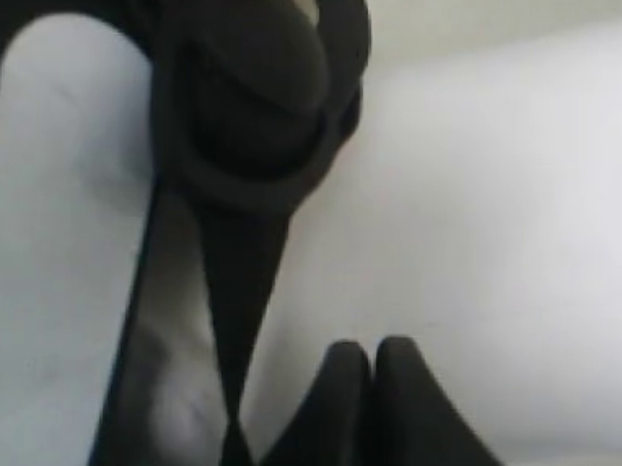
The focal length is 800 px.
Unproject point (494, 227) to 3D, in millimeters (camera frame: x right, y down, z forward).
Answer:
(46, -1, 201)

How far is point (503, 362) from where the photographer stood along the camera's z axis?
201 millimetres

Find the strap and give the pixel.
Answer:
(235, 316)

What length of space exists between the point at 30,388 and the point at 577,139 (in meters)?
0.145

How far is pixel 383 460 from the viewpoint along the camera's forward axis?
9.5 cm

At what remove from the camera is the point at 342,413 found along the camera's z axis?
0.094m

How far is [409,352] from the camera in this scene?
4.35 inches

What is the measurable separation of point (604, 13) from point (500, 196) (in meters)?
0.202

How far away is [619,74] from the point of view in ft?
0.652

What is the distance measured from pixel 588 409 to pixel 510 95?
0.082 meters

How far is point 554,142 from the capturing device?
7.84 inches

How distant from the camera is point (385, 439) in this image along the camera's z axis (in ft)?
0.312

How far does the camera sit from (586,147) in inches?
7.74

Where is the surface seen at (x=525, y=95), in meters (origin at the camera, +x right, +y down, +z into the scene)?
(0.056, -0.036, 0.204)
